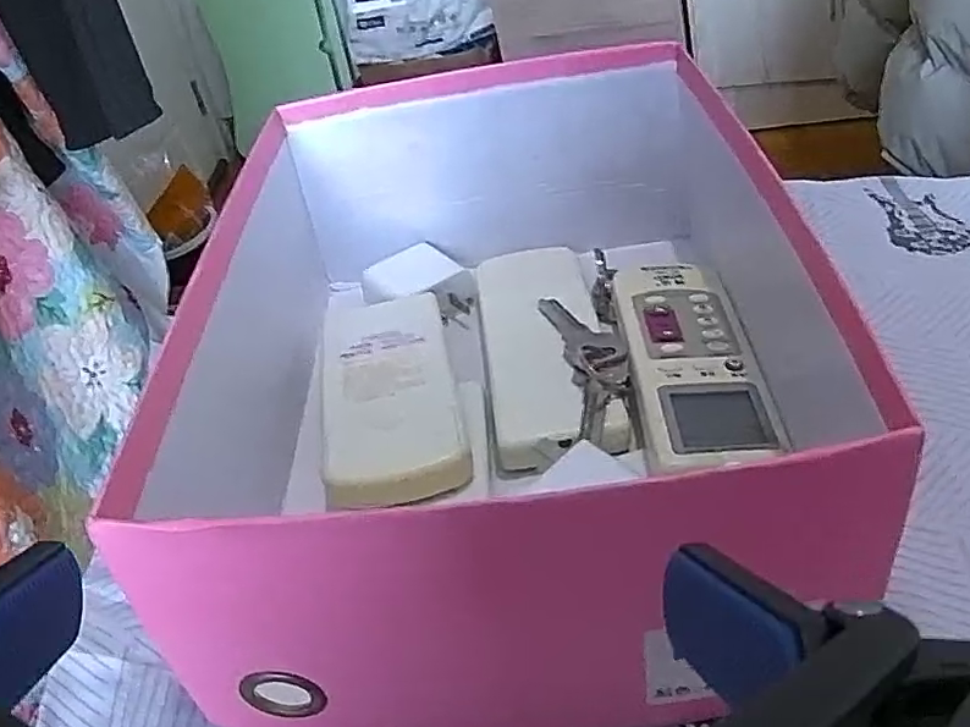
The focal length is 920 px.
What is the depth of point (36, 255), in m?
1.12
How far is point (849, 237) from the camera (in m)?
0.42
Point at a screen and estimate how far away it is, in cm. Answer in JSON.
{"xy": [720, 419], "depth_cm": 31.5}
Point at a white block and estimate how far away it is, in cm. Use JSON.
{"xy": [413, 273], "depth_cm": 44.5}
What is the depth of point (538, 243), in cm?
46.4
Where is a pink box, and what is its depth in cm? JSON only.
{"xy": [508, 610], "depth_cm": 21.0}
